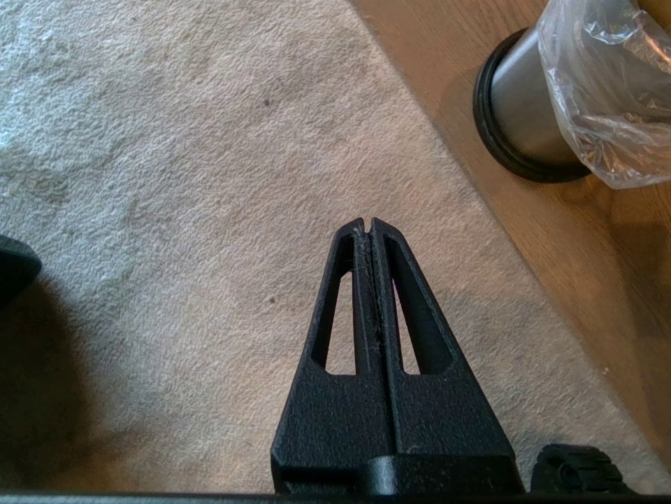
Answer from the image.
Not the pixel distance, the real one: how far is the spot at pixel [233, 437] from the bin @ [530, 113]? [mm]
588 mm.
I'd like the distance from the camera to the bin @ [530, 113]. [mm]
582 mm.
How long would a straight line from the spot at pixel [268, 24] to the spot at pixel [135, 110] be? [mm]
234 mm.
Estimate how far from the lens the spot at pixel [215, 355] is. [mm]
642 mm.
quick q: the spot at pixel [144, 257] under 1000 mm from the cam? Answer yes or no.
Yes.
How far is the spot at pixel [91, 467] from where the picture was taken? [mm]
628 mm.
Are the camera and the spot at pixel [135, 110] separated by more than 300 mm? Answer yes or no.
Yes.
Tell me the distance from the viewpoint to the spot at pixel [437, 120]. [mm]
680 mm.
